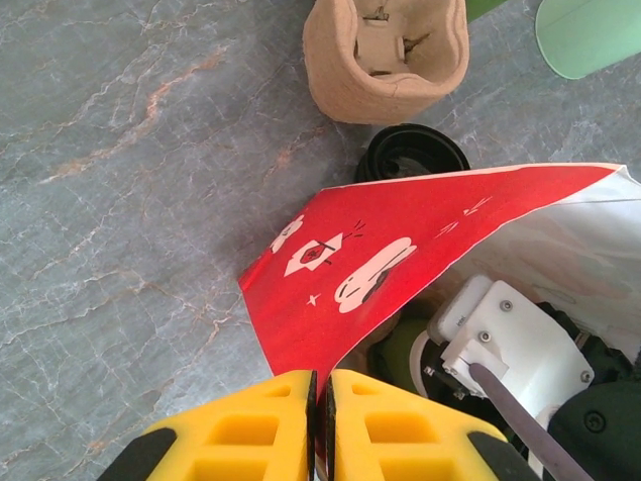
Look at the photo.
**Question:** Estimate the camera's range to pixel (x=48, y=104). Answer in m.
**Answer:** approx. 0.289 m

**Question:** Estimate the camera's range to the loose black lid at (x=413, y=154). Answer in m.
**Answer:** approx. 0.355 m

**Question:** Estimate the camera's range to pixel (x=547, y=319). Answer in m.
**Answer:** approx. 0.198 m

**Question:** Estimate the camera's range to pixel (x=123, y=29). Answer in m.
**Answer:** approx. 0.308 m

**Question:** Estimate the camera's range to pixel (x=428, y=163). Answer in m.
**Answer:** approx. 0.357 m

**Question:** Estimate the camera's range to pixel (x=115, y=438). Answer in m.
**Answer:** approx. 0.300 m

